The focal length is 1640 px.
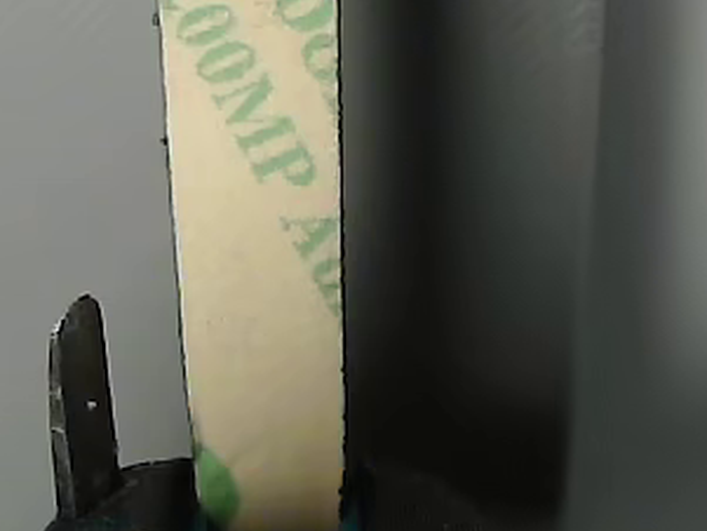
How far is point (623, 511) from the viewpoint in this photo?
21.9cm

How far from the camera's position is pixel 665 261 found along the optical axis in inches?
7.83

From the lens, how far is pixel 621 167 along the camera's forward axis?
19.3 centimetres

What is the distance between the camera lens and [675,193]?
0.194 meters

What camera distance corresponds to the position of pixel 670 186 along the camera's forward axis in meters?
0.194

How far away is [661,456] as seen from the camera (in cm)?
21.4

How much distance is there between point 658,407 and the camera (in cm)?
21.0

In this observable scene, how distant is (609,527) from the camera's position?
0.220 metres

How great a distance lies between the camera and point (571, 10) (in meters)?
0.136
